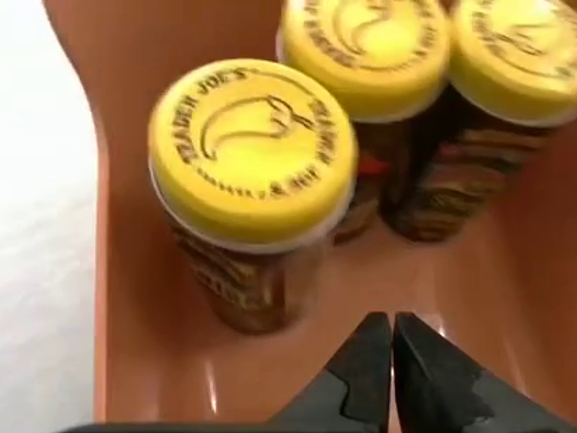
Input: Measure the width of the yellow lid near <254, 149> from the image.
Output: 5.1 cm
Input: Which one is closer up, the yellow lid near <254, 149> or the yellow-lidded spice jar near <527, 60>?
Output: the yellow lid
